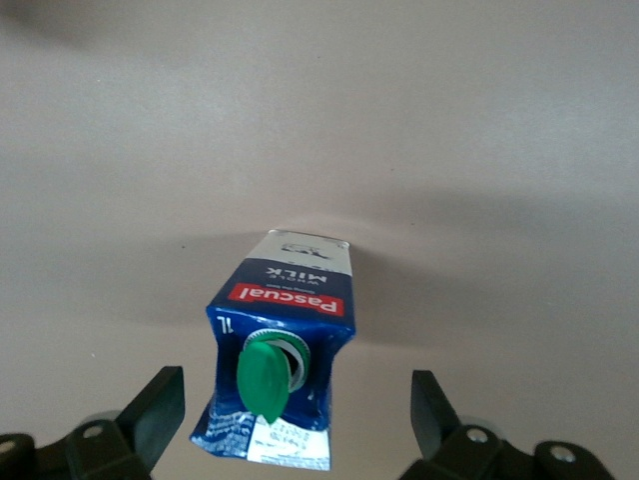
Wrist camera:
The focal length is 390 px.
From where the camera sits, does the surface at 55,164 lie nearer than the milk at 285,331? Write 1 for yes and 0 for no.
0
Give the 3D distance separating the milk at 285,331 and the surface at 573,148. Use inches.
12.5
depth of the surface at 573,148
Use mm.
340
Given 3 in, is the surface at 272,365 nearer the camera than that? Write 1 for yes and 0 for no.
0
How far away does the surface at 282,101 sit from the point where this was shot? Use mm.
339
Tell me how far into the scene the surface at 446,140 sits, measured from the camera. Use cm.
34.2
